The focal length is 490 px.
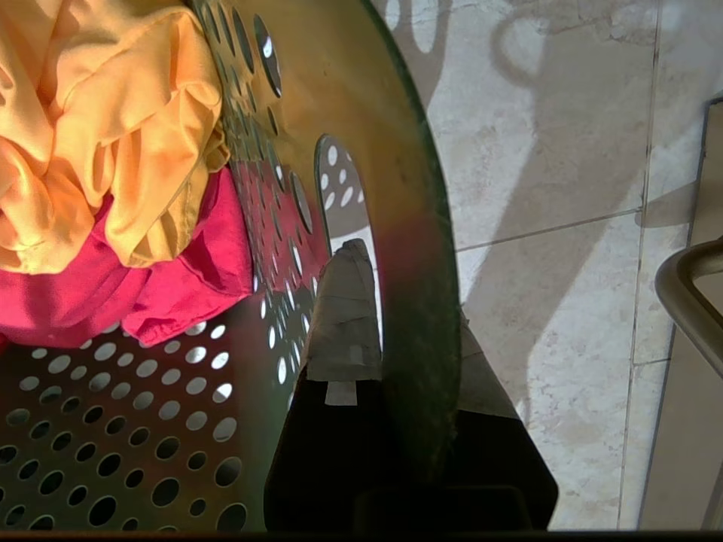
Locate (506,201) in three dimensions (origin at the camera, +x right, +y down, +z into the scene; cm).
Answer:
(12.3, -6.0, 41.9)

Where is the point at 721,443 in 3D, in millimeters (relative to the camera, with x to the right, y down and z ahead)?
(354, 170, 484)

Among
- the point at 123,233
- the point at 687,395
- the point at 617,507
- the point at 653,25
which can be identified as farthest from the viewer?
the point at 617,507

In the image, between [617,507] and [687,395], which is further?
[617,507]

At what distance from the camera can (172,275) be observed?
11.60 inches

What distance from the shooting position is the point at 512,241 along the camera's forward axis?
441 millimetres

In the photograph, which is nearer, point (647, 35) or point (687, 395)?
point (647, 35)

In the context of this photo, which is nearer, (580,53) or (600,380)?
(580,53)

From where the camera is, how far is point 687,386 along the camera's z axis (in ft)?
1.68

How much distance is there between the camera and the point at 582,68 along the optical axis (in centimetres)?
35.2

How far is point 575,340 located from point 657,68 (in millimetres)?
272

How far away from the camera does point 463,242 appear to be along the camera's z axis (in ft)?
1.45

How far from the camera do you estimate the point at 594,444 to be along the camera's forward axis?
0.62 m

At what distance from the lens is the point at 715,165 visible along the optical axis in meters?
0.37

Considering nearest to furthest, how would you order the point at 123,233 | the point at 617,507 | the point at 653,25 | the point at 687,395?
the point at 123,233 → the point at 653,25 → the point at 687,395 → the point at 617,507

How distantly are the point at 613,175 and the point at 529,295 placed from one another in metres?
0.13

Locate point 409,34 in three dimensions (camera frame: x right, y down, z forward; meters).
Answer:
(0.033, -0.168, 0.343)

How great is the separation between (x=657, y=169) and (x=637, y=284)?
0.399 ft

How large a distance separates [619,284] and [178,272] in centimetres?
39.9

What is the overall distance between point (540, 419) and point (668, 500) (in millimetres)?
222

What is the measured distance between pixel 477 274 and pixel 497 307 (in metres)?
0.05

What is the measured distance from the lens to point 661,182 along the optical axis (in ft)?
1.32

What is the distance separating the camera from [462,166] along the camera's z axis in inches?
15.77
